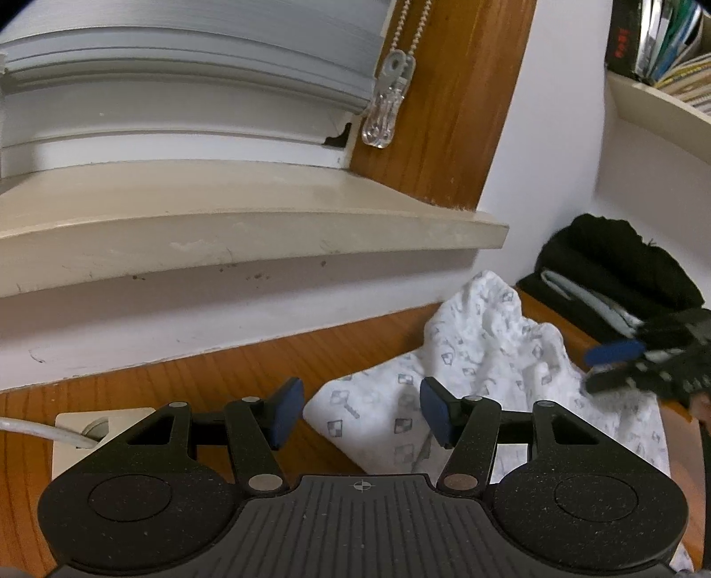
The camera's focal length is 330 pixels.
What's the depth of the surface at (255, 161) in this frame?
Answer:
The surface at (255, 161) sits about 9.9 inches away.
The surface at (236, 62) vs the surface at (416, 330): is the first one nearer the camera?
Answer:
Yes.
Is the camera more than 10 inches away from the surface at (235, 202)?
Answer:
No.
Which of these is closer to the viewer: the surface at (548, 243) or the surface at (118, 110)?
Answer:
the surface at (118, 110)
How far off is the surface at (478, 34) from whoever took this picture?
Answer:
Approximately 7.5 inches.
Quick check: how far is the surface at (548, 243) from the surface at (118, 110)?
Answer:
It's about 24.3 inches.
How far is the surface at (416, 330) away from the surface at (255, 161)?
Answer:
Close to 8.2 inches.
